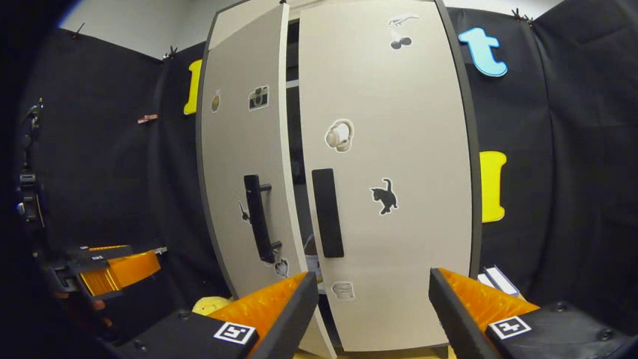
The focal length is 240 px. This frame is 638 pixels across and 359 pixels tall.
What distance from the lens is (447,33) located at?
0.955 feet

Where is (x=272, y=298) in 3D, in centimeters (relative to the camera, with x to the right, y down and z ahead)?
(-2.8, 7.3, 11.5)

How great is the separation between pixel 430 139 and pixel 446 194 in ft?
0.318

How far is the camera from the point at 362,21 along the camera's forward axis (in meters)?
0.327

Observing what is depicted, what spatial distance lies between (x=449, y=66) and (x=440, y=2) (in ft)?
0.581

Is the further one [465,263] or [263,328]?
[465,263]

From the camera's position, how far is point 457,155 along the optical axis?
310 mm

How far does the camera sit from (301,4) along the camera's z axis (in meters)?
0.362

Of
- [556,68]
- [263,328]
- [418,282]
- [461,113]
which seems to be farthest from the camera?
[556,68]

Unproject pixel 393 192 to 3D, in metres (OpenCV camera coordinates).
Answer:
(0.110, 0.023, 0.341)

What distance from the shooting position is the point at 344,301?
1.280 ft

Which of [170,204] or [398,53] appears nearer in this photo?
[398,53]

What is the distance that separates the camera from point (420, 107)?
1.041ft

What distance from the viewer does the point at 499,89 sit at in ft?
2.271

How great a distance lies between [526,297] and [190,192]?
171.8cm

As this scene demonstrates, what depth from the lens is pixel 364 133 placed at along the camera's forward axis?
1.126 feet

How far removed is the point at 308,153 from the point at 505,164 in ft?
2.689
